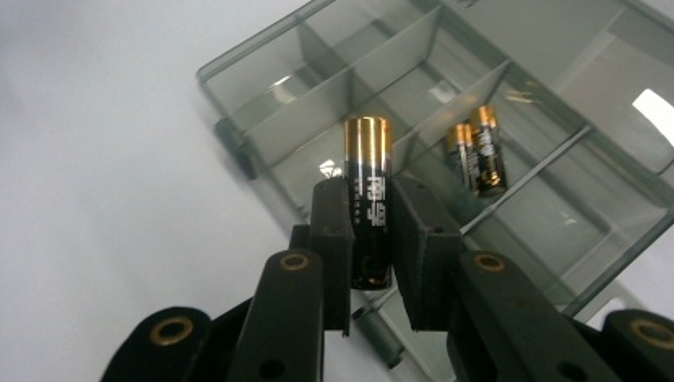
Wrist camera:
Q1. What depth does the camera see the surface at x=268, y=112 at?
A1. 217 mm

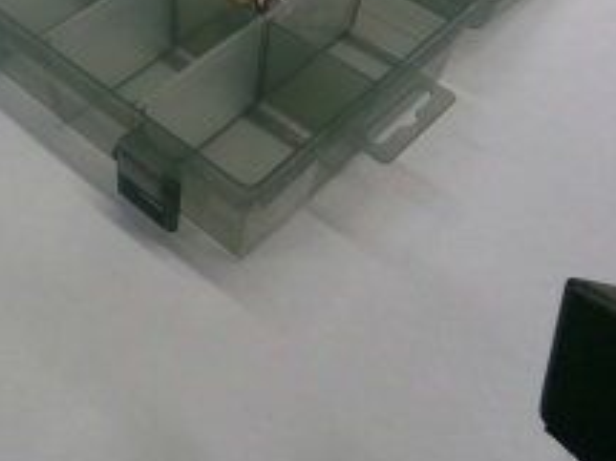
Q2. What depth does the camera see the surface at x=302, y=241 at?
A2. 225 mm

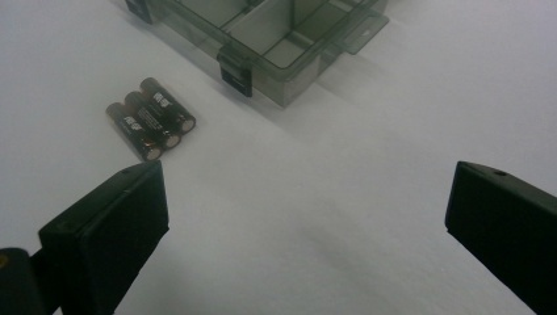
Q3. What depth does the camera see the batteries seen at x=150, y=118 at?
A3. 185 mm

